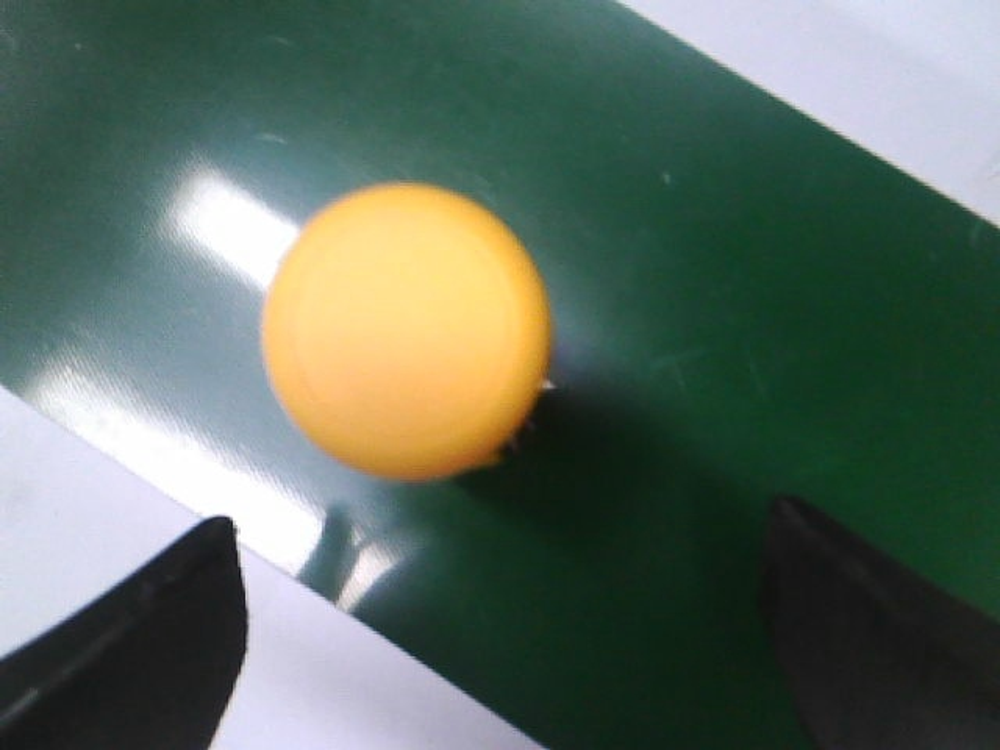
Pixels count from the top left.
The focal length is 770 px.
the yellow button width estimate ... 3.2 cm.
the yellow button depth estimate ... 8.3 cm.
